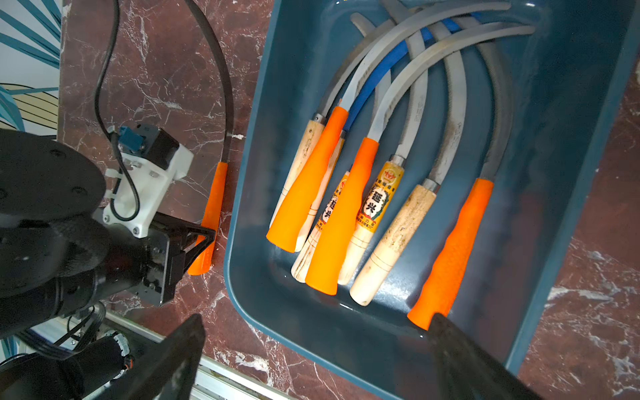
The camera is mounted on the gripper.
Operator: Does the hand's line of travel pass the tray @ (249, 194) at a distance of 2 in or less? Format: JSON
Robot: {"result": false}
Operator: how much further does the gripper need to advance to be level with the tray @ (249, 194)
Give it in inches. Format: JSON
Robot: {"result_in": 5.7}
